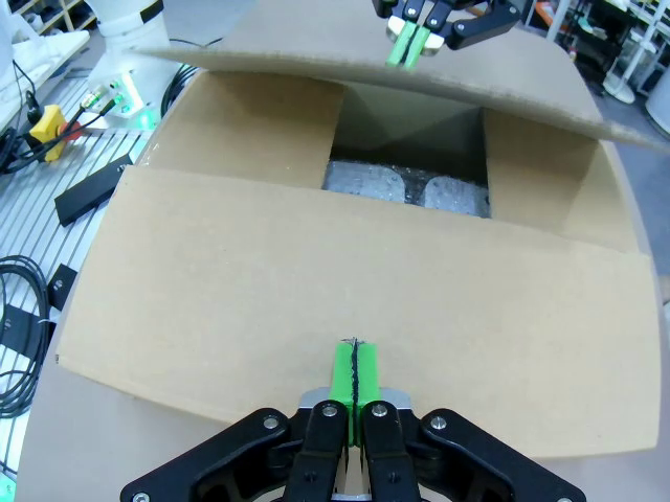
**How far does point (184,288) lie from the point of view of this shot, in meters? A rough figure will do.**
0.17 m.

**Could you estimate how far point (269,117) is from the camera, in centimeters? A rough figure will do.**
25 cm.

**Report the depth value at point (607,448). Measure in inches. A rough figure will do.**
6 in.

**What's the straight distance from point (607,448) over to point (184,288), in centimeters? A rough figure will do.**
23 cm.

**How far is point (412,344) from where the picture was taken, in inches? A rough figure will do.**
7 in.

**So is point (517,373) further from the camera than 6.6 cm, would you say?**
Yes.

